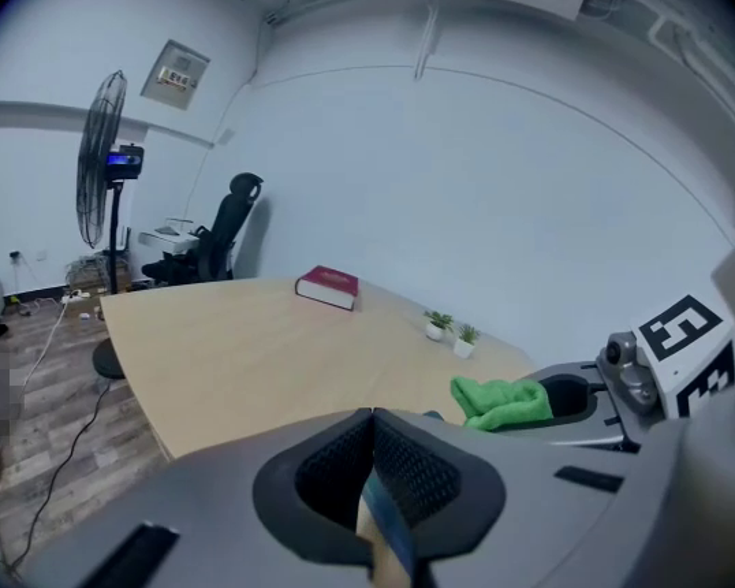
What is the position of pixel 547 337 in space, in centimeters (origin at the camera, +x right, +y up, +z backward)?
(95.5, -21.9, -87.8)

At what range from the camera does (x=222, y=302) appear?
0.386 m

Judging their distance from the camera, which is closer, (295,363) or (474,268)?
(295,363)

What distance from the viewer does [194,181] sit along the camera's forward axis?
60.05 inches

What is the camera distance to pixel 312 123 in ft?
3.993

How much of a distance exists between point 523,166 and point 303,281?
1.219 metres

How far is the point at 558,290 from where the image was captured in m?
0.845

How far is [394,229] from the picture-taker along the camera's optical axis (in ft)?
3.682

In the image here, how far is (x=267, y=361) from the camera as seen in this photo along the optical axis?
0.280 m

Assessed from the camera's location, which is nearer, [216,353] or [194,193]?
[216,353]

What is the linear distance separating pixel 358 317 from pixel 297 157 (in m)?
1.345

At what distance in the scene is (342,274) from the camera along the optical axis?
2.648 ft

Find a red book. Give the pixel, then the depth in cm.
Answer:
[327,287], 57.4 cm

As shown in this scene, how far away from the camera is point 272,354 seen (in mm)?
301

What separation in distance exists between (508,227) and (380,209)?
0.695m

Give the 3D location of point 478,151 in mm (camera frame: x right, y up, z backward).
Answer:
(588, 773, -911)

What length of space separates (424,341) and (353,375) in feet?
0.997

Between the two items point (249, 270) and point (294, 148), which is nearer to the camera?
point (294, 148)
